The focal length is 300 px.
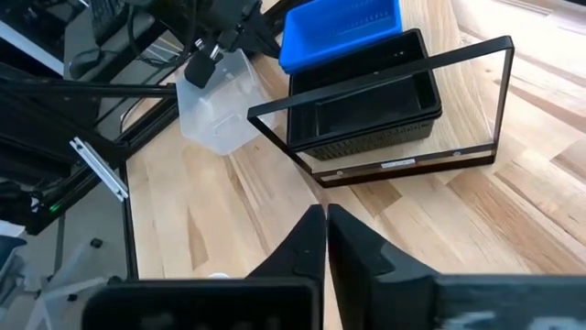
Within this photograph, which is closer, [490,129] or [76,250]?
[490,129]

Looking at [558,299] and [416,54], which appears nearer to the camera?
[558,299]

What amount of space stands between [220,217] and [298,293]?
1.483 ft

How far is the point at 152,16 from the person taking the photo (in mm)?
885

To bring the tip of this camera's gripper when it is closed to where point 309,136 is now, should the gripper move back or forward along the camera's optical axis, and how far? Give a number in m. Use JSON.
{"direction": "forward", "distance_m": 0.226}

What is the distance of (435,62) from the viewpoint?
0.200m

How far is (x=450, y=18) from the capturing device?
1.284 ft

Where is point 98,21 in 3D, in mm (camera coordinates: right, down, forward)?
(-686, -490, 1002)

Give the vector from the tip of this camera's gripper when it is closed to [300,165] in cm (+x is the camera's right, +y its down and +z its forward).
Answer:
(-0.9, -1.9, 24.4)

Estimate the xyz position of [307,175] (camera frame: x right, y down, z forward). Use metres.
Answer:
(0.011, 0.014, 0.429)

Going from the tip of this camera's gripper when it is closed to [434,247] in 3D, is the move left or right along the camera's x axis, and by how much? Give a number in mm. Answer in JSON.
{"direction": "right", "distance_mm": 132}

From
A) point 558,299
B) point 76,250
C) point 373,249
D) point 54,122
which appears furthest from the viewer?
point 76,250

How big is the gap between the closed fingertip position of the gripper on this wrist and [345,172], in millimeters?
258

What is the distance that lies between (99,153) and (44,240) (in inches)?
67.01

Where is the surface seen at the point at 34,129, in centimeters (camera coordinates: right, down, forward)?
(-49.8, -6.7, 55.2)

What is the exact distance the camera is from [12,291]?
145.1 cm

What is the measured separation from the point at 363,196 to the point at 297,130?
0.403ft

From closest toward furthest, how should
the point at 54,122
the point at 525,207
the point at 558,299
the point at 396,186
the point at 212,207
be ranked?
the point at 558,299
the point at 525,207
the point at 396,186
the point at 212,207
the point at 54,122

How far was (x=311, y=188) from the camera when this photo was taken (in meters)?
0.416

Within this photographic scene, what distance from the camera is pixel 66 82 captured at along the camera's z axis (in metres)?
0.549

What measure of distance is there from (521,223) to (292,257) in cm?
31.5

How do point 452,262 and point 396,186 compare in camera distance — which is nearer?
point 452,262

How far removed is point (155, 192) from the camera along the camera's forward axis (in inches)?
22.33

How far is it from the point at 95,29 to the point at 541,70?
1.199m

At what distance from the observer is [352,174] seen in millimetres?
372

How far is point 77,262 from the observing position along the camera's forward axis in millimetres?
1654

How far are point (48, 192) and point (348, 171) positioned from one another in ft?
2.426
